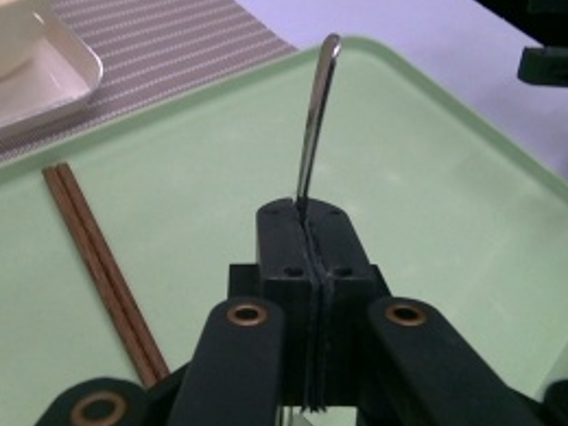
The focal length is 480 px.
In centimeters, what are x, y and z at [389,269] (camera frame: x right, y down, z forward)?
(5.9, 3.2, 27.3)

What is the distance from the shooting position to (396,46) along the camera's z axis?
42.8cm

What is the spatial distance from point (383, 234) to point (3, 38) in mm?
234

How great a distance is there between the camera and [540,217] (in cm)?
33.6

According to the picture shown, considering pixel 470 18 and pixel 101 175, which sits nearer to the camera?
pixel 101 175

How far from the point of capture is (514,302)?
28.5cm

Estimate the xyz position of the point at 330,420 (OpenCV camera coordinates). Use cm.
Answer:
(2.1, 9.3, 21.4)

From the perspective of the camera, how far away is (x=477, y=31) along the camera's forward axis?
0.489 m

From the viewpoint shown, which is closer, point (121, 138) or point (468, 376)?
point (468, 376)

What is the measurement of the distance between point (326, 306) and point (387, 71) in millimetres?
350

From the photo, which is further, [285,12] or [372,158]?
[285,12]

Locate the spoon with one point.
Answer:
(315, 114)

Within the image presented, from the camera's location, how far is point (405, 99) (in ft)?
1.239

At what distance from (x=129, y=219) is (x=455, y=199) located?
210mm

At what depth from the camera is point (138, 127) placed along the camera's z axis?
27.7 centimetres

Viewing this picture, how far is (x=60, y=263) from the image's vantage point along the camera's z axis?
21.8 centimetres

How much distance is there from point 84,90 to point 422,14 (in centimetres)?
34.7

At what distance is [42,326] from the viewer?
0.200 metres
